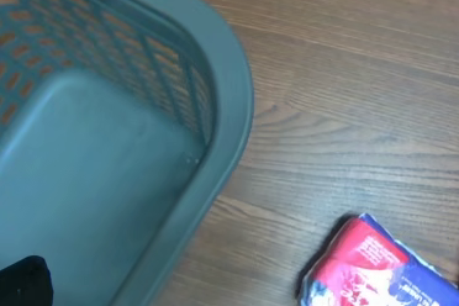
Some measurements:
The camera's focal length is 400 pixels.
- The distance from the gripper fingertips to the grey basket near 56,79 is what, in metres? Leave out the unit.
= 0.446
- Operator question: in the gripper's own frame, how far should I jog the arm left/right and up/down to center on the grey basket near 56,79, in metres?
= 0.229 left, then 0.071 down
